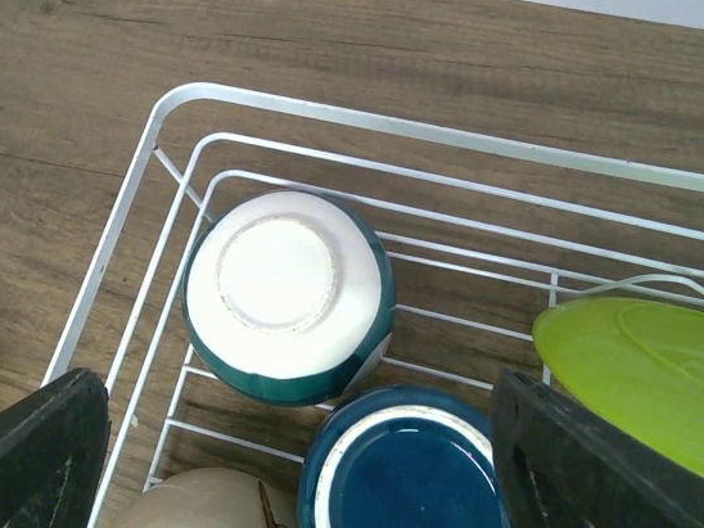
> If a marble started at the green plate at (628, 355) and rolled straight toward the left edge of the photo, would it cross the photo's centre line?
yes
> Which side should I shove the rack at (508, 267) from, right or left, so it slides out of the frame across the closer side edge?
left
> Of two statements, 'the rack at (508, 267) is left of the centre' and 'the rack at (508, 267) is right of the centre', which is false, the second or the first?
the first
